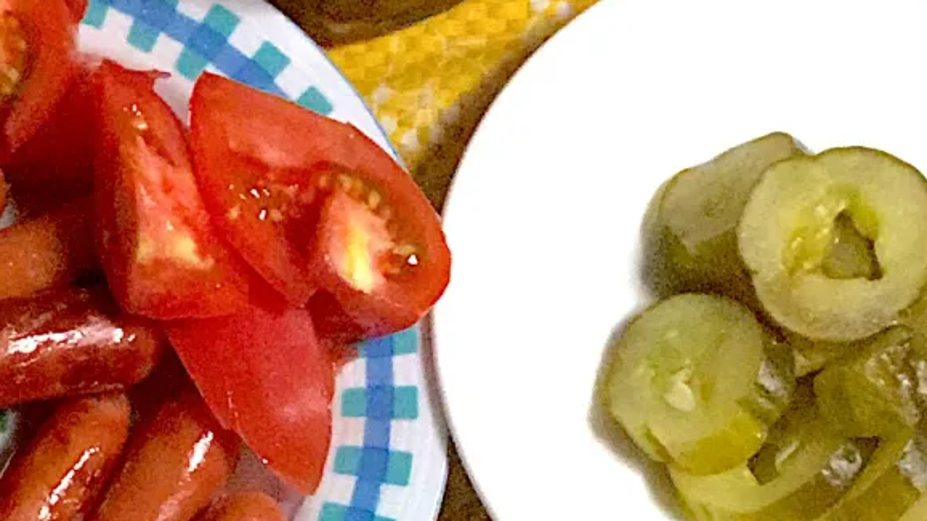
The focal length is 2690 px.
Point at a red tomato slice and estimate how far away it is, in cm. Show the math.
Position in the image: (318, 205)
Edge pixels: (193, 98), (433, 303)
Size in pixels = √((433 - 193)² + (303 - 98)²) = 316 px
Physical size ≈ 7.4 cm
Depth = focal length · physical size / size in pixels = 2690 · 7.4 / 316 = 63.0 cm
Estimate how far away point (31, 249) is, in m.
0.644
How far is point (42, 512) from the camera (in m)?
0.630
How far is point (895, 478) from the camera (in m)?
0.617
